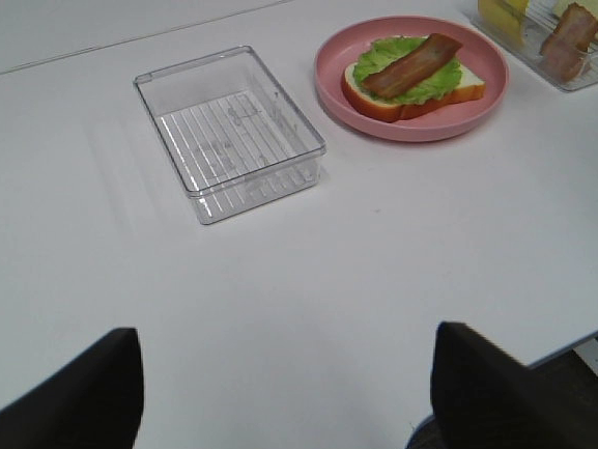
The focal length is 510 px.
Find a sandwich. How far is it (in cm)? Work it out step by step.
Position in the image: (407, 77)
Edges: (344, 94), (458, 60)
Span in pixels = sqrt((458 - 344)**2 + (94 - 60)**2) = 119 px
Real span ~ 13.1 cm
Depth = focal length * real span / span in pixels = 510 * 13.1 / 119 = 56.1 cm
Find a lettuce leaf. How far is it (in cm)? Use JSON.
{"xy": [387, 51], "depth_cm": 58.4}
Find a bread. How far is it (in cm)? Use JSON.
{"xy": [470, 88], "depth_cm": 54.8}
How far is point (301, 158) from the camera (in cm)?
45.6
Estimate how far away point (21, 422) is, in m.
0.078
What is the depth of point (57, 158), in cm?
53.2
